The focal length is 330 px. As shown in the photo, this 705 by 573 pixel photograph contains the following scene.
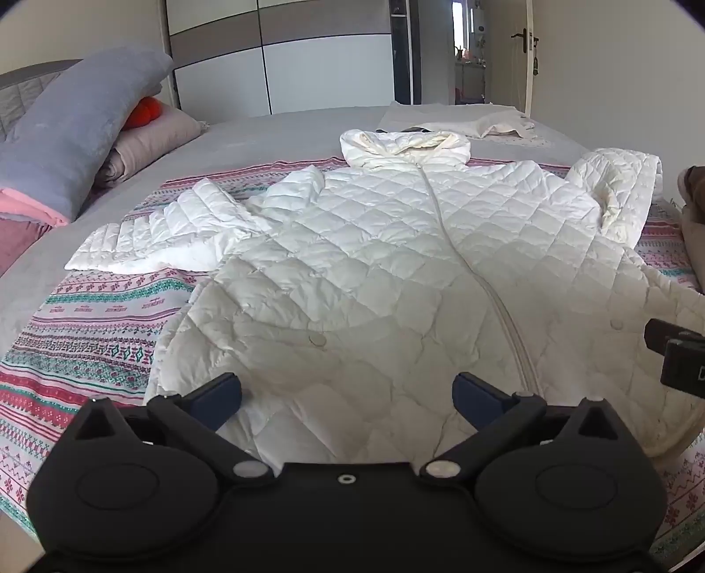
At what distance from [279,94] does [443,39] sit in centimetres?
239.3

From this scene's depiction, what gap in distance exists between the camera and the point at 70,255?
1.542 ft

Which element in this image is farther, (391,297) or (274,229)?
(274,229)

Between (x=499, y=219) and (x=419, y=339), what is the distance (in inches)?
9.39

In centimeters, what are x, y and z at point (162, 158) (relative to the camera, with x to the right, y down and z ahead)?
(-65.6, -50.1, 97.0)

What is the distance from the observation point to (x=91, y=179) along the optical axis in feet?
2.246

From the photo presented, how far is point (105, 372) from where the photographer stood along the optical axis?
0.252 meters

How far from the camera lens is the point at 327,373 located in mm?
196

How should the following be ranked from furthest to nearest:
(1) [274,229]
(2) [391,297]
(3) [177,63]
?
(3) [177,63]
(1) [274,229]
(2) [391,297]

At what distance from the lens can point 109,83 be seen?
0.671 meters

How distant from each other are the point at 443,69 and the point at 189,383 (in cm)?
413.1

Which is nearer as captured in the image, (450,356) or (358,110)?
(450,356)

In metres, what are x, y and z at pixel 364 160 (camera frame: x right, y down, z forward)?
(0.035, -0.249, 0.557)

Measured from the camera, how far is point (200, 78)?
182.6 centimetres

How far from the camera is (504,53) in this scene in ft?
5.612

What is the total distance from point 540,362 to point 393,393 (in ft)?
0.377

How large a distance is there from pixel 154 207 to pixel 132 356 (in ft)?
1.442

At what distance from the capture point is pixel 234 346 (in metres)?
0.199

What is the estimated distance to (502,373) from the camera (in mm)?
196

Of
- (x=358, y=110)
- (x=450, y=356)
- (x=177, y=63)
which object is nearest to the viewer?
(x=450, y=356)

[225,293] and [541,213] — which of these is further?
[541,213]

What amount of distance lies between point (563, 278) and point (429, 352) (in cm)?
18.7

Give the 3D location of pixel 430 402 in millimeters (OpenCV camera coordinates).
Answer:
(51, 62, 183)
